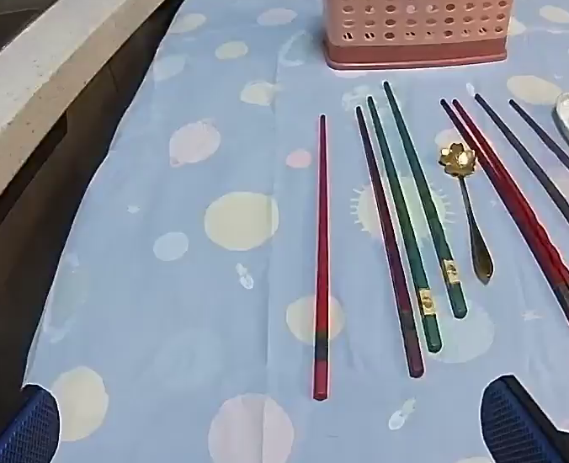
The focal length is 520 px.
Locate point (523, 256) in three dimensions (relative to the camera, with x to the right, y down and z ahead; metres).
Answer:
(0.157, 0.016, 0.314)

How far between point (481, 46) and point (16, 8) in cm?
57.6

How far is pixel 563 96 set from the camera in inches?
16.10

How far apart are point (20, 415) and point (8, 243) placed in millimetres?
345

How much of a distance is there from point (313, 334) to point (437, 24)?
31.3 cm

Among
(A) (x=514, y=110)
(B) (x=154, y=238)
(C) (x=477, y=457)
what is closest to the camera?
(C) (x=477, y=457)

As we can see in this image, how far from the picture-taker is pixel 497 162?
36.8 cm

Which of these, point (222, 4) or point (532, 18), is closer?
point (532, 18)

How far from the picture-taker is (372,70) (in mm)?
467

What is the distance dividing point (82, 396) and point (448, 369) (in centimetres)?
21.0

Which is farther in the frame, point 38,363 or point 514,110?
point 514,110

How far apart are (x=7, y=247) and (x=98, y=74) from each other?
209 mm

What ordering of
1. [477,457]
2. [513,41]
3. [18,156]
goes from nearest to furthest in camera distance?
[477,457], [18,156], [513,41]

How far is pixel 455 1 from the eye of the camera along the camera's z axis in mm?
418

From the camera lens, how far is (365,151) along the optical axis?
389 millimetres

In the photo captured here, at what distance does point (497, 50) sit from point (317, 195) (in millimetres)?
267

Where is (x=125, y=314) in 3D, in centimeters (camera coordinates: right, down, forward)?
(-9.9, 5.2, 31.2)

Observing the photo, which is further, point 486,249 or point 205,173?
point 205,173

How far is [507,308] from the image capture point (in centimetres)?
29.0

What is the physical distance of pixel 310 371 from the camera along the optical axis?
0.911 ft

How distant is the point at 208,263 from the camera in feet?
1.095

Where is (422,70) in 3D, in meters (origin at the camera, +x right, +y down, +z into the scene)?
(0.131, -0.152, 0.462)

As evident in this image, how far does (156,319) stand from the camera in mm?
308
